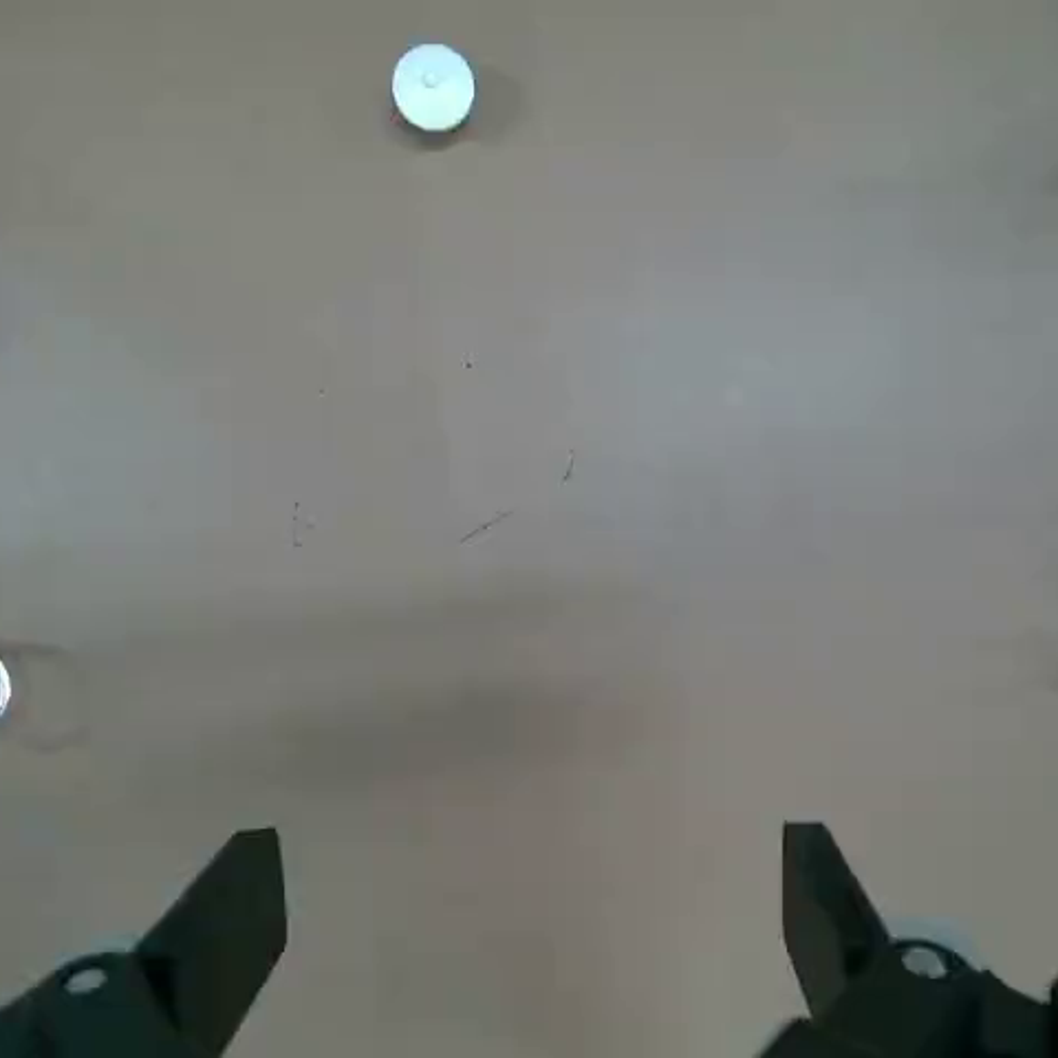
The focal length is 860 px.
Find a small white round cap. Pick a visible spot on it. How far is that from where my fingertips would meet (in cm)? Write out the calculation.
Where the fingertips would meet: pixel (540, 831), depth ≈ 15.6 cm
Small white round cap: pixel (435, 87), depth ≈ 54.1 cm
Ahead = object depth - fingertip depth = 54.1 - 15.6 = 38.5 cm
Right of the fingertips ≈ -8.8 cm
Down from the fingertips ≈ -33.9 cm
Distance = √(ahead² + right² + down²) = √(38.5² + (-8.8)² + (-33.9)²) = 52.0 cm
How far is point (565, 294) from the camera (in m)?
0.585
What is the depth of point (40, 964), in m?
0.633
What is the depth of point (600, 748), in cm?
61.0
